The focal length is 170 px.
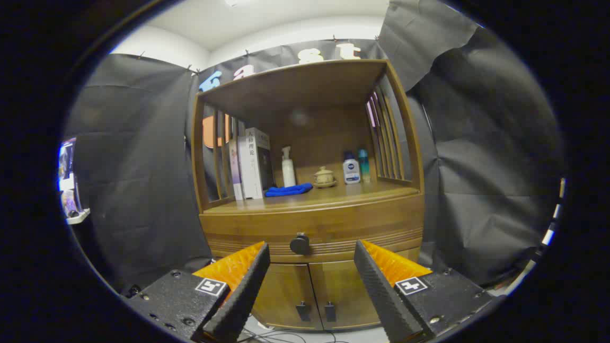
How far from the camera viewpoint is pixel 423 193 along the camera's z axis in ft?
0.988

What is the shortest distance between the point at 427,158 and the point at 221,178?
102.4 cm

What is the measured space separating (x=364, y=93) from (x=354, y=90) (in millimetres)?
46

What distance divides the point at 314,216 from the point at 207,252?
4.248 feet

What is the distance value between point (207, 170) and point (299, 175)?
0.798 meters

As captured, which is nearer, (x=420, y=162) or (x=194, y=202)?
(x=420, y=162)

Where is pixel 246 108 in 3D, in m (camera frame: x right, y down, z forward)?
(-0.217, -0.264, 0.564)

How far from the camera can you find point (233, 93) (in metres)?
0.420

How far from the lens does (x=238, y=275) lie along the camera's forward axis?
0.270ft

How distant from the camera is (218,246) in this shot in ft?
1.199

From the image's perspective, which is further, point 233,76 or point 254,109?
point 233,76

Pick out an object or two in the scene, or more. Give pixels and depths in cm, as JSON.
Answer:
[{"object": "small lidded pot", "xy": [323, 176], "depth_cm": 60.3}, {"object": "closed drawer", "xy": [341, 224], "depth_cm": 32.3}, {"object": "countertop stand books", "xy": [251, 163], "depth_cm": 54.6}, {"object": "round dark knob", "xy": [300, 244], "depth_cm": 29.9}, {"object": "white pump bottle", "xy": [288, 167], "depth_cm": 64.8}, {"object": "blue cloth", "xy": [289, 189], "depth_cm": 55.0}]

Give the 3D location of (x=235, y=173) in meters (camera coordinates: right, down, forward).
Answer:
(-0.241, 0.005, 0.554)

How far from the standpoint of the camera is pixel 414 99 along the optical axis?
81.0 cm

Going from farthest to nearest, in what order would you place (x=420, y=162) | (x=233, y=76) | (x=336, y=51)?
(x=233, y=76)
(x=336, y=51)
(x=420, y=162)

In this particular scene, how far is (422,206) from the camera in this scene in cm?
29.6

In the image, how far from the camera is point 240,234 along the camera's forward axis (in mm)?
356

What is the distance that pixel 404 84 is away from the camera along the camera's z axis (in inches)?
32.04
